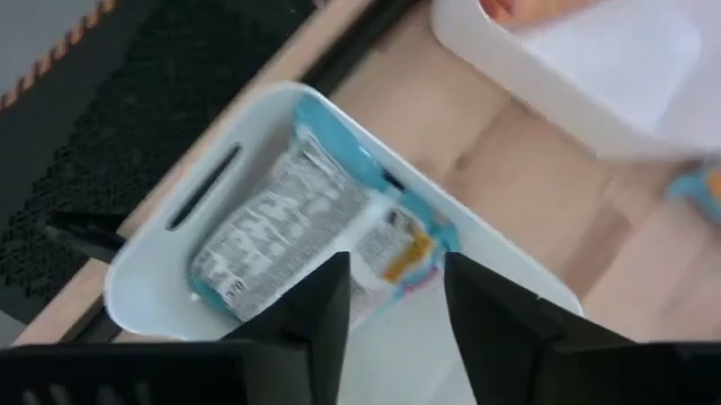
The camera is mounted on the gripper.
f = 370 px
From the lens, the blue-trimmed noodle packet near (310, 225) is about 18.8 cm away.
With the gripper as reference, the blue-trimmed noodle packet near (310, 225) sits to the left.
